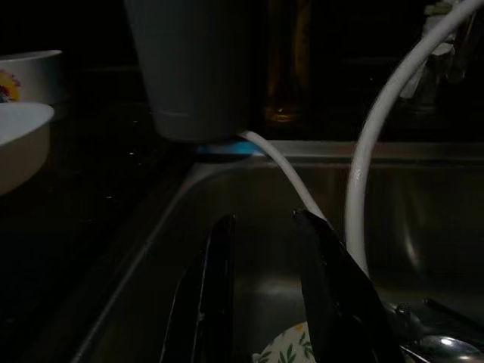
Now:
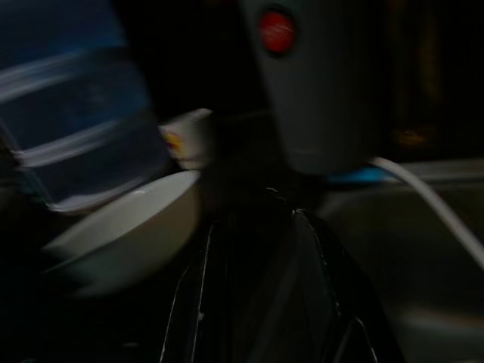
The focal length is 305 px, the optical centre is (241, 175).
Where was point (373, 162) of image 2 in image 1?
[244, 135]
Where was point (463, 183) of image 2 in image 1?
[318, 163]
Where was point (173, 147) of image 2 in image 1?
[5, 89]
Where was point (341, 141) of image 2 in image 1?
[213, 108]
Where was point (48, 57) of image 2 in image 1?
out of view
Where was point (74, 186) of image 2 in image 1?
out of view
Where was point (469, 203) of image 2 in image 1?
[320, 182]
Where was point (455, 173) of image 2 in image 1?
[312, 153]
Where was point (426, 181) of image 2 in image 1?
[288, 158]
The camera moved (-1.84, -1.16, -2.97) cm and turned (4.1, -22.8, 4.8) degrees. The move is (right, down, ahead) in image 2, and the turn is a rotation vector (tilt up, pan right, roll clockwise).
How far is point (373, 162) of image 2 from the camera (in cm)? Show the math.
Match in image 1: (244, 135)
Lens distortion: small
With the camera's turn undone = (244, 135) rotated by (-4.1, 22.8, -4.8) degrees = (369, 149)
Disparity in y = 149 − 162 = -13 px
Pixels from centre = 149 − 175 = -26 px
Depth = (focal length × move down − pixels from centre × move ahead) / disparity = (305 × (-1.16) − (-26) × (-2.97)) / (-13) = (-353.8 − 77.22) / (-13) = -431.02 / (-13) = 33.2 cm
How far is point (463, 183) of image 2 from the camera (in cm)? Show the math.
Match in image 1: (318, 163)
Lens distortion: small
With the camera's turn undone = (318, 163) rotated by (-4.1, 22.8, -4.8) degrees = (470, 171)
Disparity in y = 171 − 183 = -12 px
Pixels from centre = 171 − 175 = -4 px
Depth = (focal length × move down − pixels from centre × move ahead) / disparity = (305 × (-1.16) − (-4) × (-2.97)) / (-12) = (-353.8 − 11.88) / (-12) = -365.68 / (-12) = 30.5 cm
